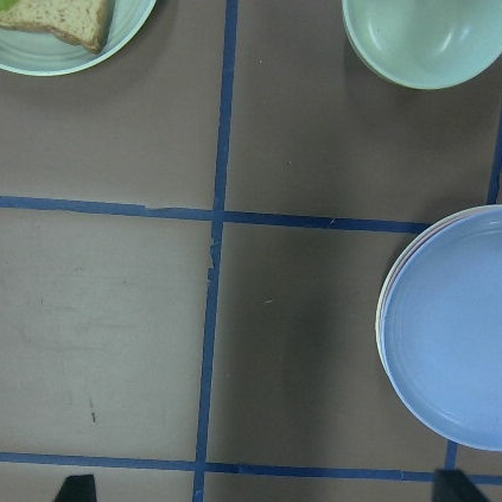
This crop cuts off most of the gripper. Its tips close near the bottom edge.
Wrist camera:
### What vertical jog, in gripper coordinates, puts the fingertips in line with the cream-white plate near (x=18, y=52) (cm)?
up by 21.8

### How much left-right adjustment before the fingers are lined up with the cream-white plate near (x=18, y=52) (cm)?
left by 17.7

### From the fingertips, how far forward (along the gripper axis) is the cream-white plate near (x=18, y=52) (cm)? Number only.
31.5

